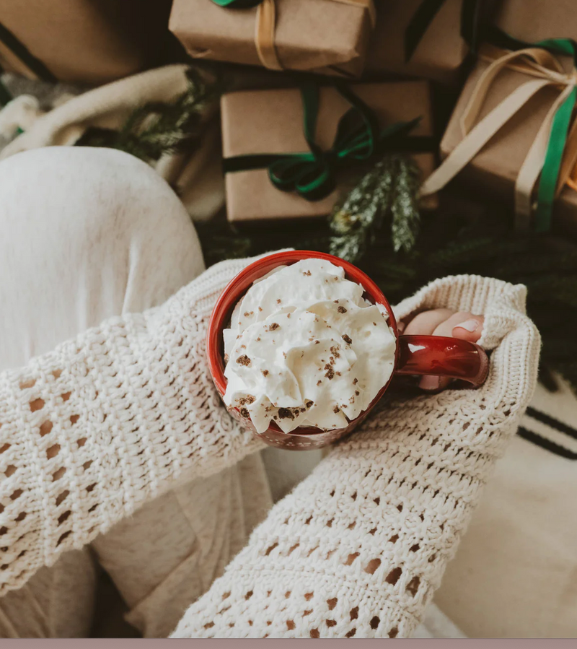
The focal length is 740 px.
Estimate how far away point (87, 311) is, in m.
0.457
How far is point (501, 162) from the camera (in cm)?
52.1
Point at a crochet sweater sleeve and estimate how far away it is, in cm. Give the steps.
Pixel: (381, 498)
Opposite edges: (260, 637), (531, 325)
Span in the image = sqrt((531 - 260)^2 + (637 - 325)^2) = 413 px
Actual span ≈ 23.6 cm
Distance = focal length * actual span / span in the image = 740 * 23.6 / 413 = 42.3 cm
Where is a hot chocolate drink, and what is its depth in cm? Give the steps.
Pixel: (306, 349)
Opposite edges: (229, 407), (365, 300)
Span in the image = sqrt((365 - 229)^2 + (407 - 300)^2) = 173 px
Actual span ≈ 8.3 cm
Distance = focal length * actual span / span in the image = 740 * 8.3 / 173 = 35.5 cm
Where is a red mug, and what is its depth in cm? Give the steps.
Pixel: (405, 350)
Opposite edges: (208, 333), (487, 367)
Span in the image = sqrt((487 - 208)^2 + (367 - 333)^2) = 281 px
Actual span ≈ 14.5 cm
Distance = focal length * actual span / span in the image = 740 * 14.5 / 281 = 38.2 cm
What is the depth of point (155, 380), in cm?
42.1
